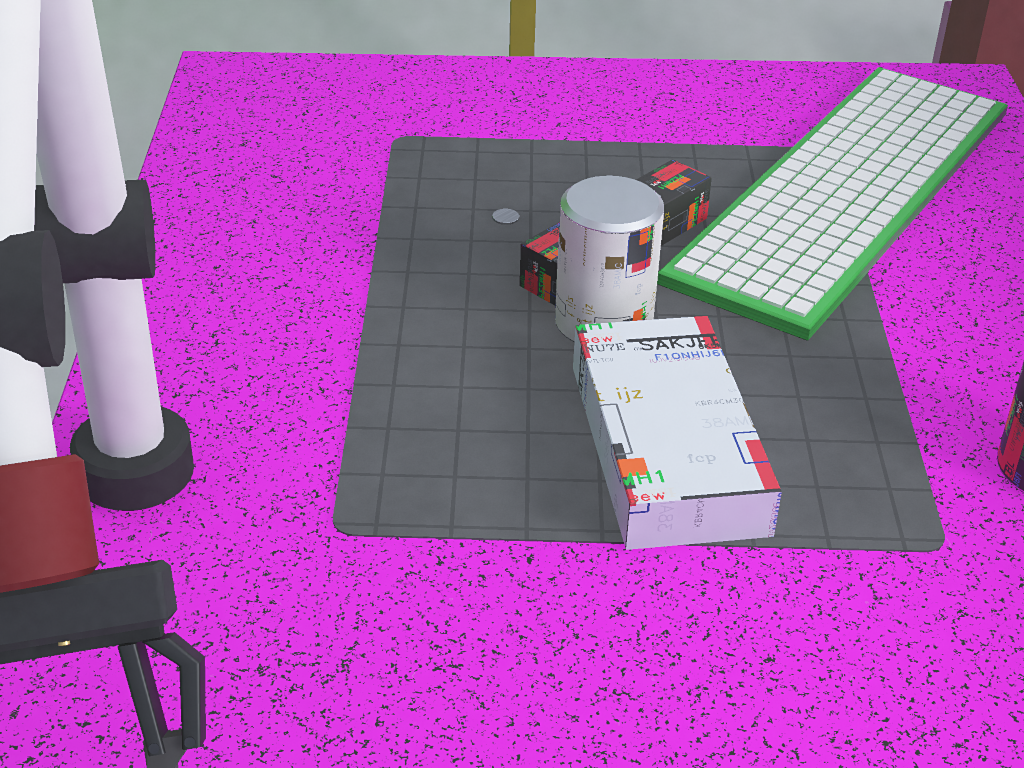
**From this vantage point, how far off is the can @ (607,252)? Measure in inches. Number only.**
42.8

**The keyboard @ (833,203) closer than the box @ (673,434)?**
nope

**Guess how far the coin @ (505,216) is from the lens. Measure in inches. Number only.**
50.6

**What's the depth of the surface at (239,586) in this frame? Measure in inches. Number only.**
37.3

**Measure the keyboard @ (833,203) to the box @ (673,434), straight line. Measure in inches. Number only.**
14.5

**How far away from the viewer does the surface at (773,279) sit? Measure in inches. Number only.**
47.0

**what depth is the surface at (280,629) at
Measure in inches. Number only.**
36.3

**From the can @ (607,252), how far is the coin @ (505,216)? Measure in inches. Number only.**
8.5

